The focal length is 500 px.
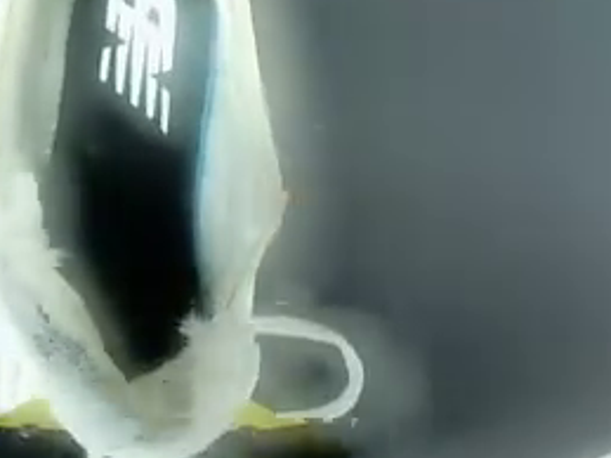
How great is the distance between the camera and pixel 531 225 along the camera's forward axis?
27.3 centimetres

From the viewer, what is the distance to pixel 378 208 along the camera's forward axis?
0.240 metres

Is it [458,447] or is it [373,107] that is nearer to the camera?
[373,107]

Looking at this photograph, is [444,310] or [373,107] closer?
[373,107]

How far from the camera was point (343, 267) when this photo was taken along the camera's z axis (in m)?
0.237

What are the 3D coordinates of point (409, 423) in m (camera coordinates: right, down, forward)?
(0.063, 0.105, 0.259)

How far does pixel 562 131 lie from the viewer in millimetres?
277

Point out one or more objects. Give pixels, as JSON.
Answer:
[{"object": "black insole", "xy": [128, 147]}]

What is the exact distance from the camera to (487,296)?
26.6 cm

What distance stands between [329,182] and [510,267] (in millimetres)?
124

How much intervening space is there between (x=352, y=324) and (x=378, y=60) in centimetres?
12.7

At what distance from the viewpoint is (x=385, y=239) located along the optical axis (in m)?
0.243

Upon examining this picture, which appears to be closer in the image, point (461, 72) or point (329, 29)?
point (329, 29)

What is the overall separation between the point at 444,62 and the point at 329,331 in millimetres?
148

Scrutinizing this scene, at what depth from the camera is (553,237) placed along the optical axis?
0.917ft

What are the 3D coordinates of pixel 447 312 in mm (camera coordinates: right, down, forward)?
(78, 44, 258)

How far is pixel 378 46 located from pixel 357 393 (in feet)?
0.560

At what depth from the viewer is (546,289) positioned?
28.1cm
